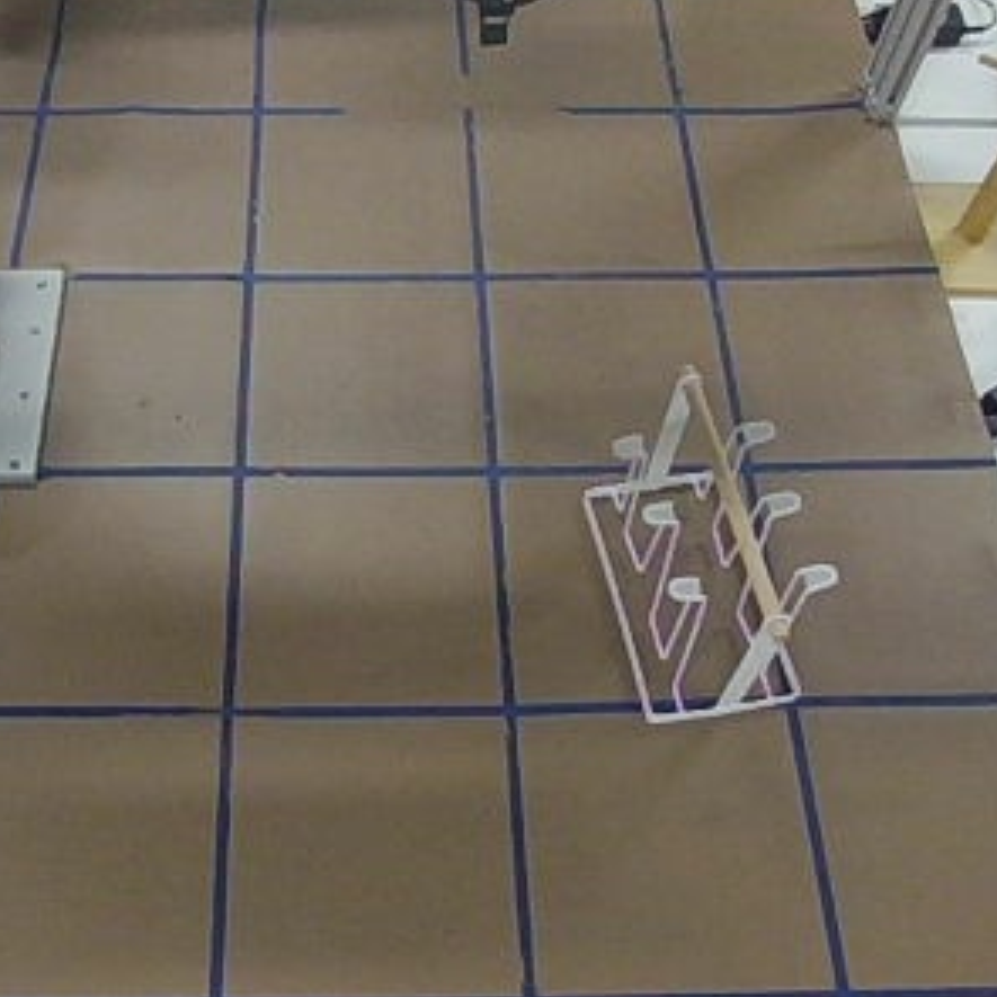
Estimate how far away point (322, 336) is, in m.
1.263
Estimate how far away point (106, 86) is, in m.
1.444
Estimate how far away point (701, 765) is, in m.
1.034
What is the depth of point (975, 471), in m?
1.175
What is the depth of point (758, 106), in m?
1.415
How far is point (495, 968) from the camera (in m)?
0.956
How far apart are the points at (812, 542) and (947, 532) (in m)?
0.126
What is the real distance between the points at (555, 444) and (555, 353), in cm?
11.2
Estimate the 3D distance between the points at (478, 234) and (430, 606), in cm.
44.0
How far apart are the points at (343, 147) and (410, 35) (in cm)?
20.7
